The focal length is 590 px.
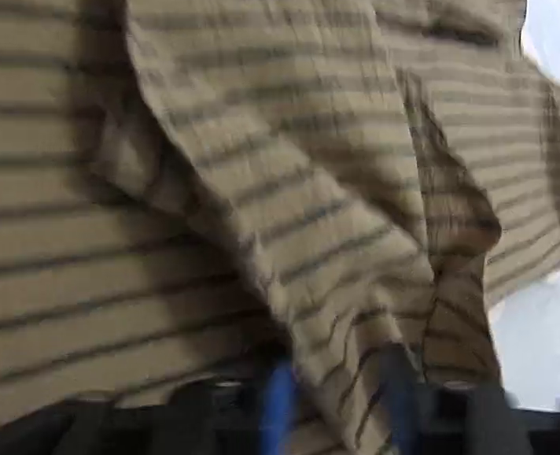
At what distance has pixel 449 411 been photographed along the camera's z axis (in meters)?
0.094

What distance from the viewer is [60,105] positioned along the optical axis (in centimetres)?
14.1

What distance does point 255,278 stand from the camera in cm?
15.2

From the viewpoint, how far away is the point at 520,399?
1.189 feet

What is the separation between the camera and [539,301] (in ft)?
1.374

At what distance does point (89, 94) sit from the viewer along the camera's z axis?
0.147 metres

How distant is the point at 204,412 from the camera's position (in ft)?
0.286

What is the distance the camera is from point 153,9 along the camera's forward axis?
0.509ft

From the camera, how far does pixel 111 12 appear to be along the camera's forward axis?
151 millimetres
